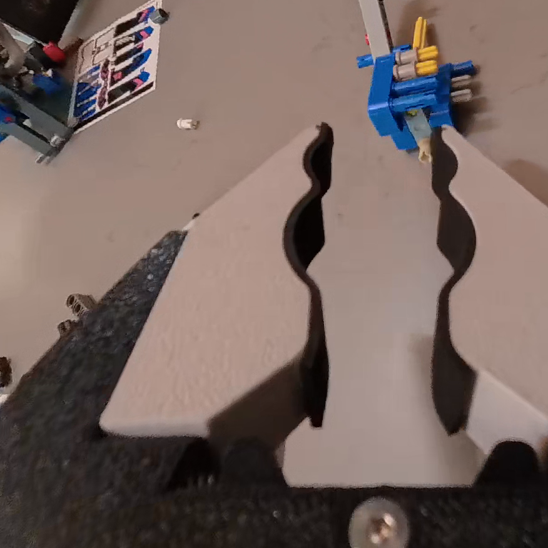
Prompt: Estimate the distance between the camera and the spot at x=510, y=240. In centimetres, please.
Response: 8.6 cm

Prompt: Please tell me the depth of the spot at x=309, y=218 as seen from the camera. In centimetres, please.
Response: 10.3 cm

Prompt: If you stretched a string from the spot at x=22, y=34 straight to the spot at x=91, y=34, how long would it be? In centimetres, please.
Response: 4.8 cm

